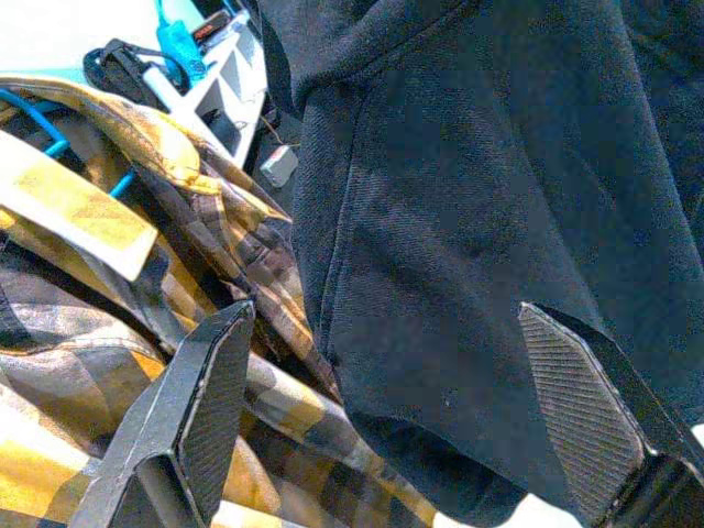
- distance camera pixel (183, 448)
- The distance from the camera to pixel (183, 448) is 7.1 centimeters.
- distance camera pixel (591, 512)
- The distance from the camera to pixel (591, 512) is 8.5 centimeters.
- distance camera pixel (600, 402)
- The distance from the camera to pixel (600, 402) is 7.9 centimeters.
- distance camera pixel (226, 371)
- The distance from the camera to pixel (226, 371) is 9.2 centimeters.
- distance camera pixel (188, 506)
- The distance from the camera to pixel (188, 506) is 7.5 centimeters.
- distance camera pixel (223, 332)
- The distance from the camera to pixel (223, 332) is 9.6 centimeters.
